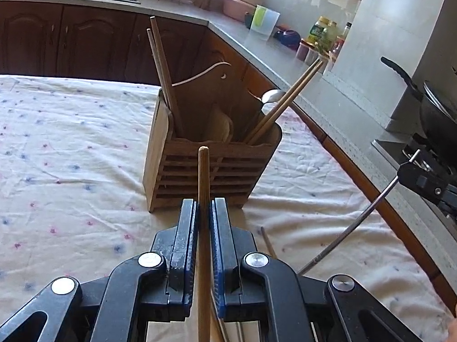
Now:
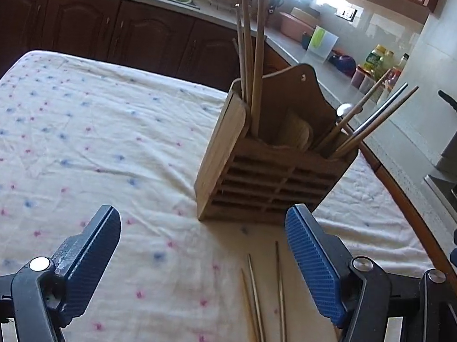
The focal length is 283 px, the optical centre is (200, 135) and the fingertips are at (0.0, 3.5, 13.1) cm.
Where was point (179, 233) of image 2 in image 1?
[133, 226]
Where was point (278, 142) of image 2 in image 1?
[203, 138]
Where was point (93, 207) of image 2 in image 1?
[58, 215]
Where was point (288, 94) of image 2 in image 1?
[210, 94]
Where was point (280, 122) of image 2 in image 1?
[205, 119]
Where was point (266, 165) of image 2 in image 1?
[196, 159]
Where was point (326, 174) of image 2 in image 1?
[254, 159]
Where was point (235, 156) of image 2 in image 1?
[166, 156]
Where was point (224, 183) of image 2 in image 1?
[163, 179]
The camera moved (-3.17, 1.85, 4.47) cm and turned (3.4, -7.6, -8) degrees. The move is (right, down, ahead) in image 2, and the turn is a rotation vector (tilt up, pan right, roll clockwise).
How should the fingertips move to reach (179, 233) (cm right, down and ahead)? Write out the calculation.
Match in image 1: (133, 226)
Lens distortion: too large to triangulate
Estimated depth: about 27.5 cm
Right of the camera: about -2.1 cm
Down from the camera: about 10.0 cm
Offset = (right, down, depth) - fingertips = (-2.1, 10.0, 27.5) - (0.0, 3.5, 13.1) = (-2.1, 6.5, 14.4) cm
Between the fingers? no
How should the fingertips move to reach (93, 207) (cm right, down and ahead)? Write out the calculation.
Match in image 1: (58, 215)
Lens distortion: too large to triangulate
Estimated depth: about 26.1 cm
Right of the camera: about -10.7 cm
Down from the camera: about 7.3 cm
Offset = (right, down, depth) - fingertips = (-10.7, 7.3, 26.1) - (0.0, 3.5, 13.1) = (-10.7, 3.8, 13.0) cm
Between the fingers? no
